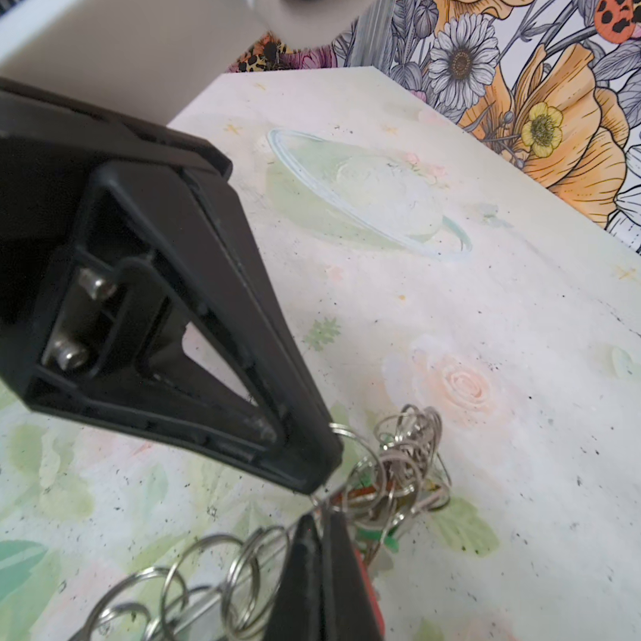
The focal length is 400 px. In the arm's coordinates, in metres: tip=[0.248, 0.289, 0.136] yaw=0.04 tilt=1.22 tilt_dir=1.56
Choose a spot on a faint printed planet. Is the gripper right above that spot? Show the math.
Faint printed planet: at (349, 191)
Where the gripper would land: (274, 623)
Gap right in the image ≈ 0.055 m
Gap up in the image ≈ 0.359 m
Image right, in the arm's axes = (cos(yaw), sin(yaw)) = (cos(0.04), sin(0.04)) = (0.999, 0.040)
Image up, in the arm's axes = (-sin(yaw), cos(yaw)) = (-0.040, 0.999)
Move = gap right × image right + gap up × image up = 0.055 × (0.999, 0.040) + 0.359 × (-0.040, 0.999) = (0.041, 0.361) m
Target = tip + move = (0.248, 0.289) + (0.041, 0.361) = (0.289, 0.650) m
Length of the move = √(0.041² + 0.361²) = 0.363 m
Lined up (within 0.02 m)? 0.363 ≥ 0.02, so no
